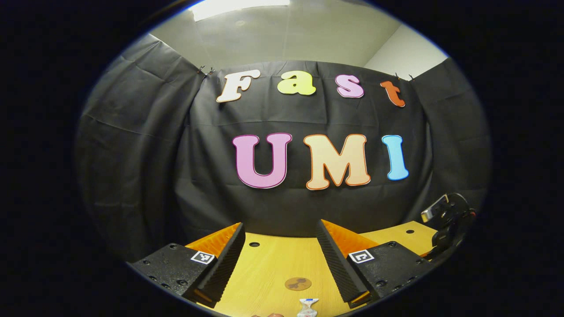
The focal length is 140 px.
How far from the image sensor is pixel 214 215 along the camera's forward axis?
2.229 ft

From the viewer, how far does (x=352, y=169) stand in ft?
2.135

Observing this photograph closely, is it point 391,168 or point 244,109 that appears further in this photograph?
point 244,109

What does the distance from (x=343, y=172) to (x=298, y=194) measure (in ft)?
0.839

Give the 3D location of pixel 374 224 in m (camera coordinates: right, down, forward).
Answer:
(0.532, 0.411, 0.607)

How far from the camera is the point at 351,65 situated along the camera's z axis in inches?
30.15

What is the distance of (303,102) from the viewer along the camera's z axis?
2.454ft

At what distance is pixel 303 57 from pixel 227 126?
0.990 metres

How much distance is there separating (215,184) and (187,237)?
1.580 feet

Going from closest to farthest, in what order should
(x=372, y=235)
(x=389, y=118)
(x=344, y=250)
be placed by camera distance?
(x=344, y=250)
(x=372, y=235)
(x=389, y=118)

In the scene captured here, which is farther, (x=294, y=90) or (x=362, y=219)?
(x=294, y=90)

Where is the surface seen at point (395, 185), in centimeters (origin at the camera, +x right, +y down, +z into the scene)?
(64.3, 15.4, 59.3)

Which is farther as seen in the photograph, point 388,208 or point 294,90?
point 294,90

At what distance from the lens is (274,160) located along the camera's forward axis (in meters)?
0.696

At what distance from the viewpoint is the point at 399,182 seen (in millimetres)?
589

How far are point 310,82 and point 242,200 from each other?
0.912m

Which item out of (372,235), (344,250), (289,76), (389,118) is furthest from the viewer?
(289,76)

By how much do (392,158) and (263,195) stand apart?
0.749 meters

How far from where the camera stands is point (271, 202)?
70.0 centimetres

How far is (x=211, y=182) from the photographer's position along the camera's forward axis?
0.716 m

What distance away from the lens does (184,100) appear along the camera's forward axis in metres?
0.748

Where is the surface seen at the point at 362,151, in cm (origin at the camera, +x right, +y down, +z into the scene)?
(42.1, -6.0, 64.6)

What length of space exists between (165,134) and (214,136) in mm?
332
